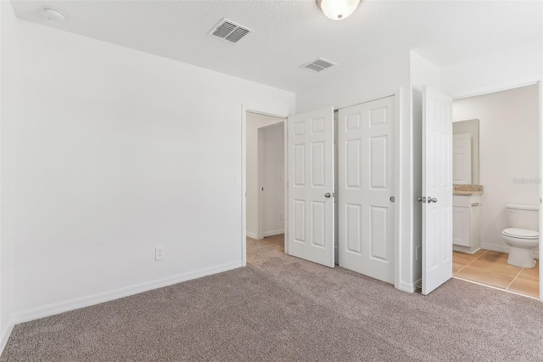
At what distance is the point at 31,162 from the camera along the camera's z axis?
211 centimetres

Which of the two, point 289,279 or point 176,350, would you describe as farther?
point 289,279

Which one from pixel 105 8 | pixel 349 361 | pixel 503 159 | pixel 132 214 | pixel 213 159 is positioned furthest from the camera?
pixel 503 159

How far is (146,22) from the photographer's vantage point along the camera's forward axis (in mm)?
2141

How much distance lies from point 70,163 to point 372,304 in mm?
2882

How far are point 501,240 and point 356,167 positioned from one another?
9.01 feet

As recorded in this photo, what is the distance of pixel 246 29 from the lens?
2232 millimetres

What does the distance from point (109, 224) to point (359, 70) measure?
307 centimetres

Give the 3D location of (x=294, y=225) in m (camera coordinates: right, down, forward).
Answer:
(0.33, 0.63, 3.78)

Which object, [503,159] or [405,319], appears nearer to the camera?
[405,319]

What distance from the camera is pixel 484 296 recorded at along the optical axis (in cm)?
248

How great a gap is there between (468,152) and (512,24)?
2.46m

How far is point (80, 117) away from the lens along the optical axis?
2.31 metres

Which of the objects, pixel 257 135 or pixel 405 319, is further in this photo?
pixel 257 135

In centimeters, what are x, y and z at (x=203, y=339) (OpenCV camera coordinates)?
(-48, 110, 185)

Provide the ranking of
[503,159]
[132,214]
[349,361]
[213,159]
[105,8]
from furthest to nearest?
[503,159] > [213,159] > [132,214] > [105,8] > [349,361]

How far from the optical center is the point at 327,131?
3.31m

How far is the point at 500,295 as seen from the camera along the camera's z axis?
2514mm

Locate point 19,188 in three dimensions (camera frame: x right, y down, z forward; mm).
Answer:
(-1960, 56, 2062)

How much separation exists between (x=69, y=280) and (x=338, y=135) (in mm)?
3116

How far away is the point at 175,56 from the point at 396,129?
2390mm

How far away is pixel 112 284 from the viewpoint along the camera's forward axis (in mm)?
2465

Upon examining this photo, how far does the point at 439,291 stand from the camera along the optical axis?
8.61 ft
